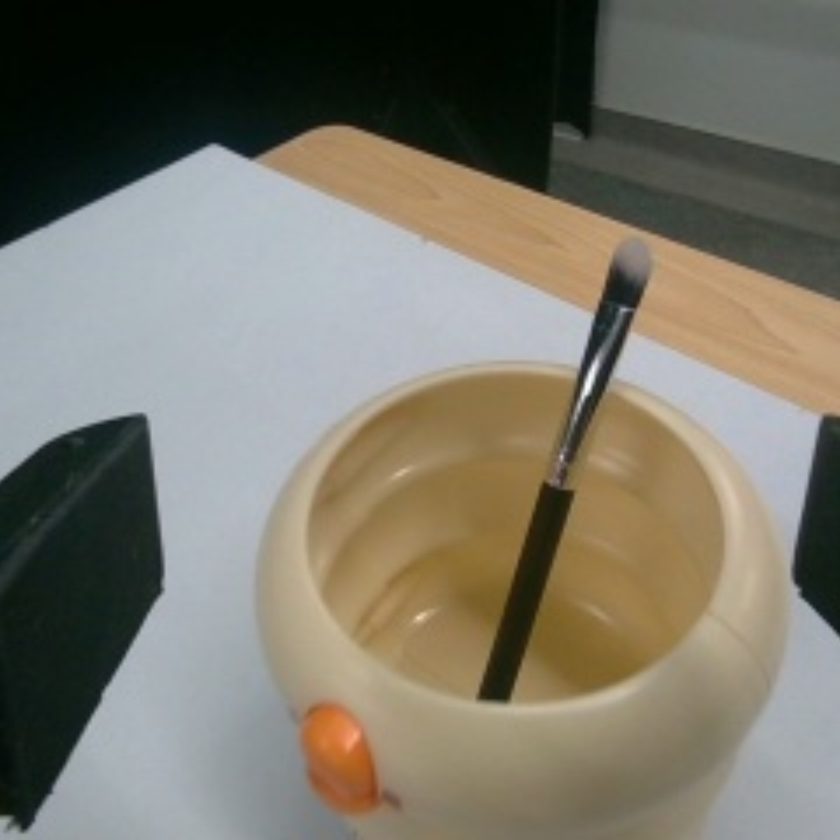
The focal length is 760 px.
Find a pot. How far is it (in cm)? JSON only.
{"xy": [645, 701], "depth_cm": 12.0}
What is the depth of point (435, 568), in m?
0.206
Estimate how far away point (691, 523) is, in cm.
15.6
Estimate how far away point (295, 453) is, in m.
0.300
